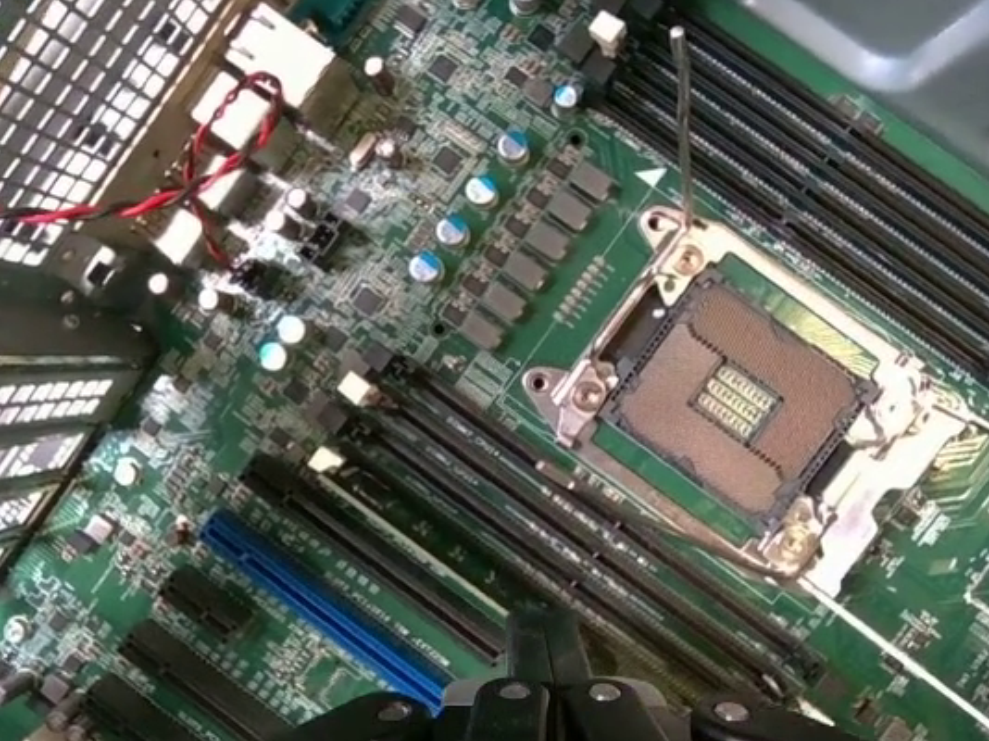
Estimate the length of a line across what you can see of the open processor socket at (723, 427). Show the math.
Physical size ≈ 7.8 cm
Opposite edges: (656, 517), (824, 293)
Apparent size = √((824 - 656)² + (517 - 293)²) = 280 px
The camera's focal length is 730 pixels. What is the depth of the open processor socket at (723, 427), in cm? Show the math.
Distance = focal length × physical size / apparent size = 730 × 7.8 / 280 = 20.3 cm
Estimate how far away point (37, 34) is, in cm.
13.5
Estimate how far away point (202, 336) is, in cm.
21.5
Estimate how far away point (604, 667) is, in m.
0.205
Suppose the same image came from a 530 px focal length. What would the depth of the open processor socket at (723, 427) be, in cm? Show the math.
Distance = focal length × physical size / apparent size = 530 × 7.8 / 280 = 14.8 cm
